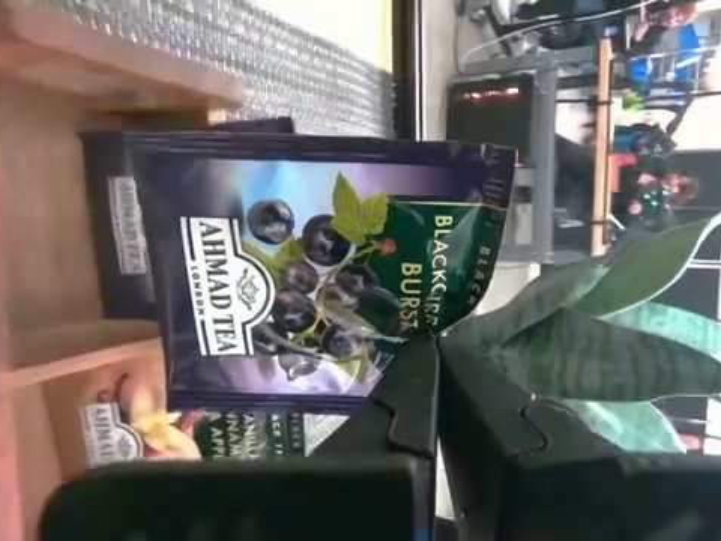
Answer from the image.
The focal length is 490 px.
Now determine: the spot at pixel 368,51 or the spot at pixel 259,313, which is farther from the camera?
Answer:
the spot at pixel 368,51
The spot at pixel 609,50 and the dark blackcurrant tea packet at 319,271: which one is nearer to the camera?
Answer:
the dark blackcurrant tea packet at 319,271
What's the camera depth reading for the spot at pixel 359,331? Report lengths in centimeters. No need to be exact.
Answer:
about 11 cm
